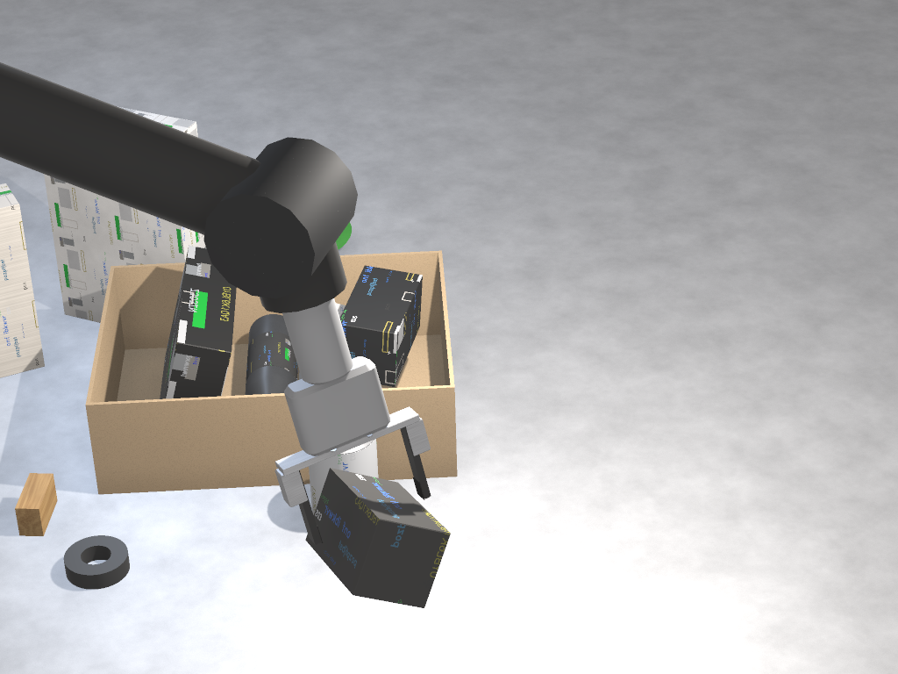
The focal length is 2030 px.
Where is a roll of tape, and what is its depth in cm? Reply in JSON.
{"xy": [99, 571], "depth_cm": 211.2}
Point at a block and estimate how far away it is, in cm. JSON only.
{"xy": [36, 505], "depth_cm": 218.3}
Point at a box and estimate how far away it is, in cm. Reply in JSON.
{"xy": [378, 538], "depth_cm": 171.5}
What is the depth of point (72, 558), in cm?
213.2
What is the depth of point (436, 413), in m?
2.223
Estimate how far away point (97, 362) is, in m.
2.269
